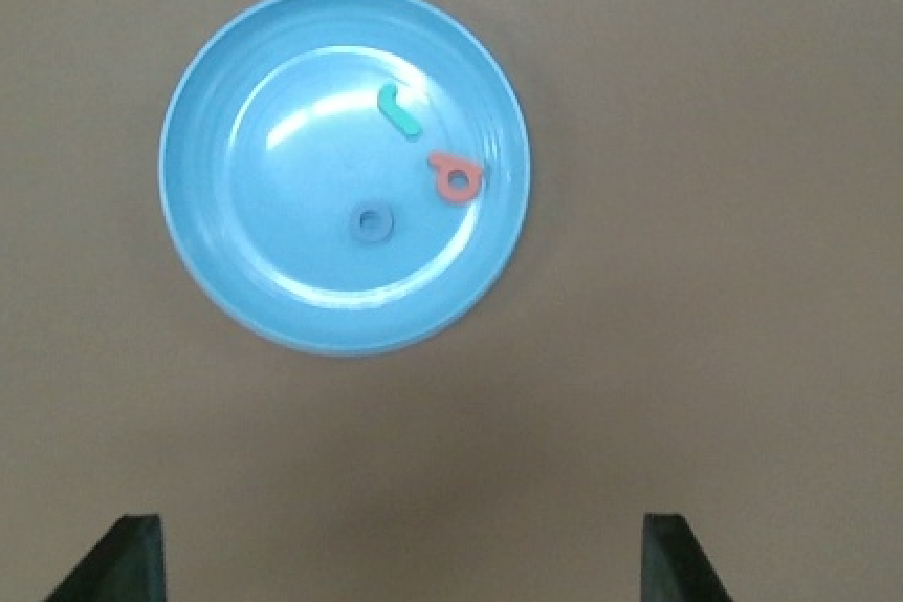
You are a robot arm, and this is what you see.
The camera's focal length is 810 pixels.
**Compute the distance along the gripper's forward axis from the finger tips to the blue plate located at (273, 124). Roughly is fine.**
roughly 30 cm

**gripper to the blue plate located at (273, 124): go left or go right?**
left

